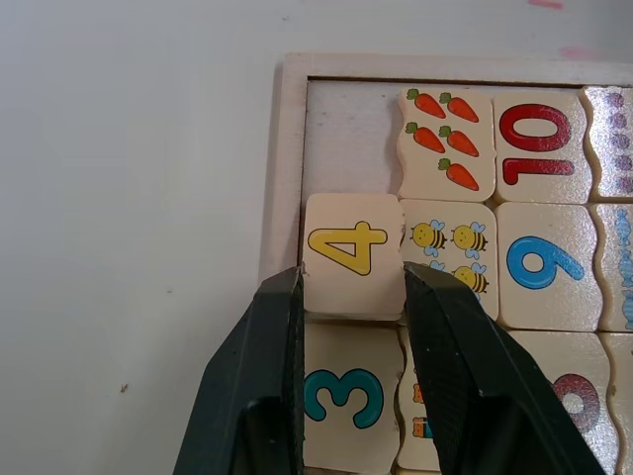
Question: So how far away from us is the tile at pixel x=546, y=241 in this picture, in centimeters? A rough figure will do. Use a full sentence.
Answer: Seen from the camera, the tile at pixel x=546, y=241 lies at a depth of 11 cm.

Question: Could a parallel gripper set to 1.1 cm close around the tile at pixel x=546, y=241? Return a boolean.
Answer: false

